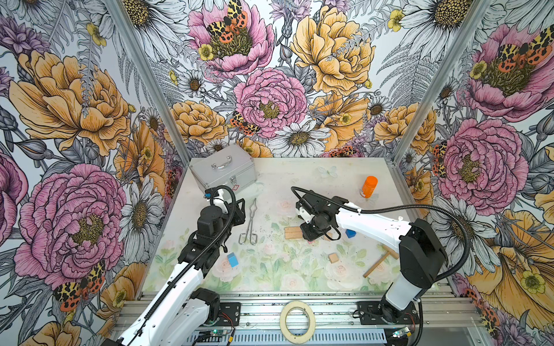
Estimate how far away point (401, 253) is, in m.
0.470
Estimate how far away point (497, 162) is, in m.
0.696
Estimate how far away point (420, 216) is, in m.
1.066
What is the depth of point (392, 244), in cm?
50.4
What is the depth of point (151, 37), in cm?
79.9
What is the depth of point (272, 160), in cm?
123.5
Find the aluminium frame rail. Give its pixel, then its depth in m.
(238, 311), 0.752 m
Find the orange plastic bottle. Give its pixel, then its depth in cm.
(371, 182), 101.5 cm
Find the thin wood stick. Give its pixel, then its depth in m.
(375, 265), 0.859 m
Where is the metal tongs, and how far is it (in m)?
(253, 236), 0.932 m
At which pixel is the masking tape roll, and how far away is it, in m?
(301, 304), 0.748 m
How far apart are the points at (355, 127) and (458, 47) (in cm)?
46.9
